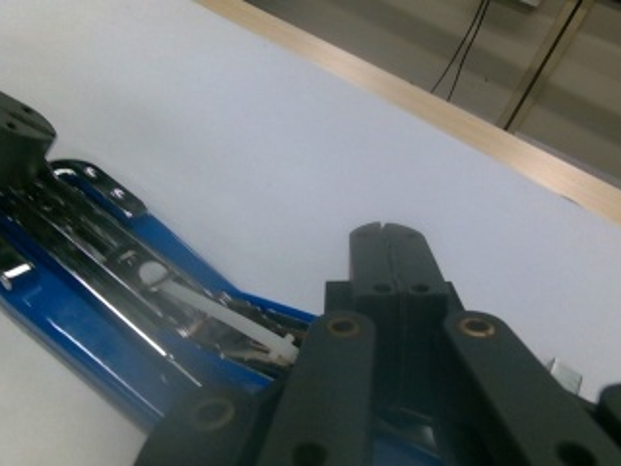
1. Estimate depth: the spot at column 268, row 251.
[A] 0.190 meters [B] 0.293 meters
A
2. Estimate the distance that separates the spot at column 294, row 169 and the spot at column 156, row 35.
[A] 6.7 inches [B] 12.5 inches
A
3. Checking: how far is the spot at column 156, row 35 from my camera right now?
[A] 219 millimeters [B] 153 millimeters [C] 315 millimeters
C
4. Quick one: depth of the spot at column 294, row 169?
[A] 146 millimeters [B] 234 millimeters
B
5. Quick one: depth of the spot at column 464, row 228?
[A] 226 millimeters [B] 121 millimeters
A
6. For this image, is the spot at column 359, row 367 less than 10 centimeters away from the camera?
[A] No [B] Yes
B
